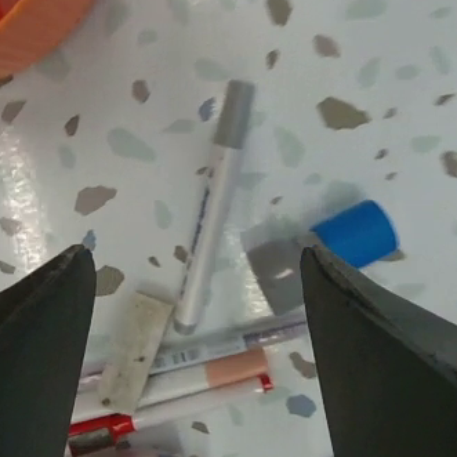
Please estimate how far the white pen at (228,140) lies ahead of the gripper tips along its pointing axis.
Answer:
9.6 centimetres from the fingertips.
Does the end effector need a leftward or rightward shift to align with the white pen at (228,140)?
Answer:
Right, judging by the image.
